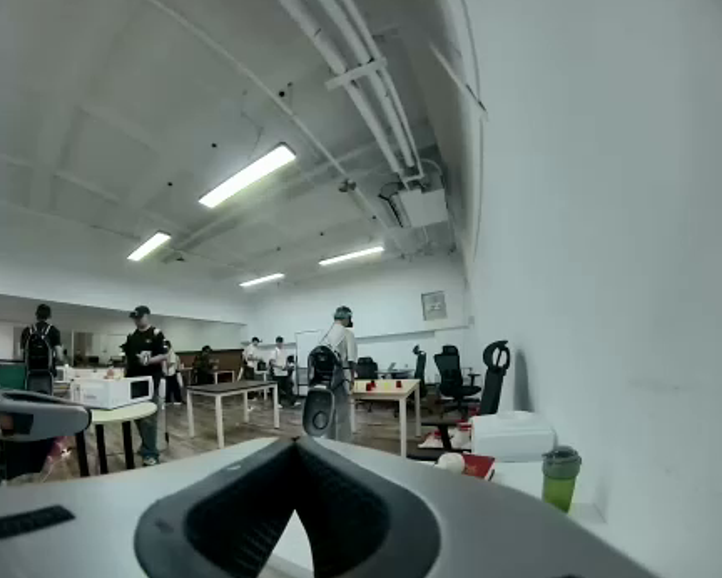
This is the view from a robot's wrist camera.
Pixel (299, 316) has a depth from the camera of 6.38m.
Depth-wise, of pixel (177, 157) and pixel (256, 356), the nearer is pixel (177, 157).
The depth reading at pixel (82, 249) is 2.91m.
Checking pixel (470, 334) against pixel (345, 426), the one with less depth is pixel (345, 426).
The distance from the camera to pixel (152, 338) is 2.24m.
